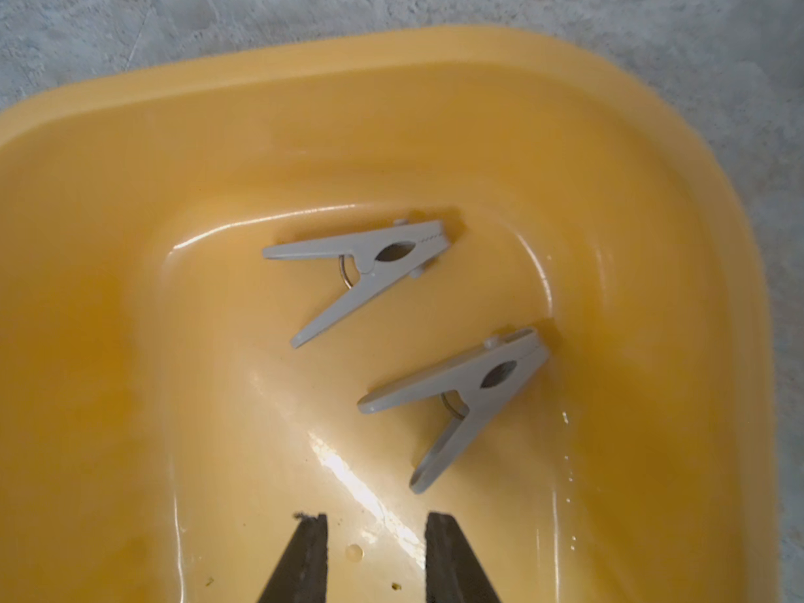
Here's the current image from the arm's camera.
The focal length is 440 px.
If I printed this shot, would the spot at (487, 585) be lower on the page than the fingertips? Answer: Yes.
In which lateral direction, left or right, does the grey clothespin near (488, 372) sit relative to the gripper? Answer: right
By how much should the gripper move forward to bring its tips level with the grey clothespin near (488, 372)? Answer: The grey clothespin near (488, 372): 4.0 cm.
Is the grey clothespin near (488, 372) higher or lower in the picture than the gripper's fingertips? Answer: In the picture, the grey clothespin near (488, 372) appears higher than the gripper's fingertips.
